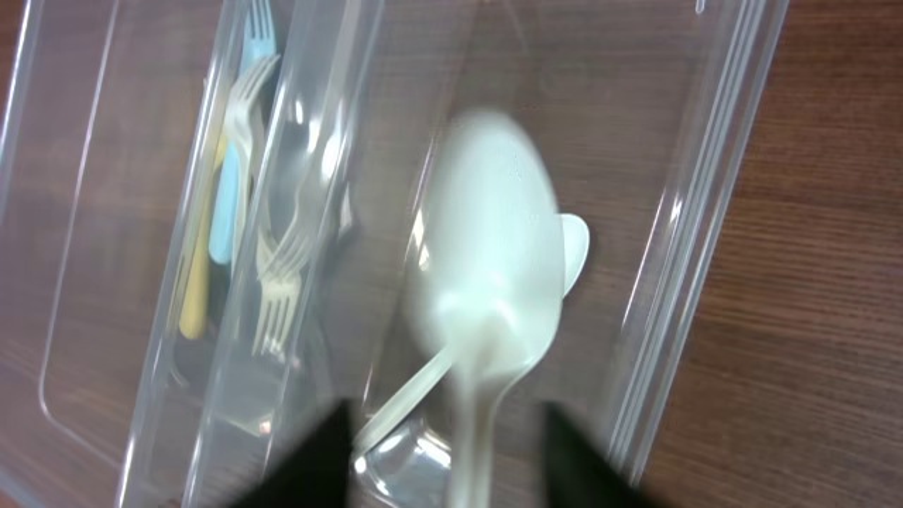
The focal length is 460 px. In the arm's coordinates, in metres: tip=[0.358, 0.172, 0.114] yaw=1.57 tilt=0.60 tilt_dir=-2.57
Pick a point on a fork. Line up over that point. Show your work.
Fork: pixel (258, 47)
Spot straight below the gripper: (541, 345)
Gap right in the picture ~ -0.171 m
Gap up in the picture ~ 0.173 m
Picture right, in the arm's axes = (cos(yaw), sin(yaw)) = (cos(1.57), sin(1.57)) = (0.001, 1.000)
Picture up, in the arm's axes = (-sin(yaw), cos(yaw)) = (-1.000, 0.001)
Move = gap right * picture right + gap up * picture up = -0.171 * (0.001, 1.000) + 0.173 * (-1.000, 0.001) = (-0.173, -0.171) m
New position = tip + move = (0.358, 0.172) + (-0.173, -0.171) = (0.185, 0.001) m
Distance to move = sqrt((-0.173)**2 + (-0.171)**2) = 0.243 m
Lined up before moving (within 0.02 m)? 0.243 >= 0.02, so no
